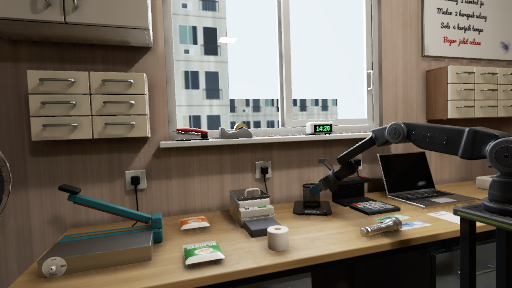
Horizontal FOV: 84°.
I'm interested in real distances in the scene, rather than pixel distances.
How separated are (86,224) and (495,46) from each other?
8.589 ft

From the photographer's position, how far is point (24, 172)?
1146mm

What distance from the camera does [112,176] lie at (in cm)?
124.3

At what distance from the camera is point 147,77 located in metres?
1.271

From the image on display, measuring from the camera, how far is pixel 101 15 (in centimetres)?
99.4

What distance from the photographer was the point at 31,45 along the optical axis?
44.79 inches

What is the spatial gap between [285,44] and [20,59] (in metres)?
1.167

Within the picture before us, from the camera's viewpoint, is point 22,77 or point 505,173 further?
point 22,77

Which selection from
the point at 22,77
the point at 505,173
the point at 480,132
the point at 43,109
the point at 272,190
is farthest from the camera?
the point at 272,190

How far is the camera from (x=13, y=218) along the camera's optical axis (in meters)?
1.140

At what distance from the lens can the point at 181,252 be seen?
2.980 feet

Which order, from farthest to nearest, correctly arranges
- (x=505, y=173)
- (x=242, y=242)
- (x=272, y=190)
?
(x=272, y=190)
(x=242, y=242)
(x=505, y=173)

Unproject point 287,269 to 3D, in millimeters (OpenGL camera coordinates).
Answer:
(92, -365, -827)

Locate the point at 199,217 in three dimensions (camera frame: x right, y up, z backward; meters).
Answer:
(-0.235, -0.305, -1.180)

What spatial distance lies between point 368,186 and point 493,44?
131.9cm

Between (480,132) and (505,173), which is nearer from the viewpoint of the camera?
(505,173)

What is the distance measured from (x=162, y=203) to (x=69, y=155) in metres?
0.434

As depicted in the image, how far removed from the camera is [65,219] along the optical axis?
119.5cm

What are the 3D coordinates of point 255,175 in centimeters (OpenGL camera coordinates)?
(-0.3, -16.0, -143.9)

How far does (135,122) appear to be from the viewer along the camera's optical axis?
1132 millimetres

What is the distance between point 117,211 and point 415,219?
1132mm

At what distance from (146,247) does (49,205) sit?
622mm

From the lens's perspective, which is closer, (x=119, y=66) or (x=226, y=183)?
(x=119, y=66)
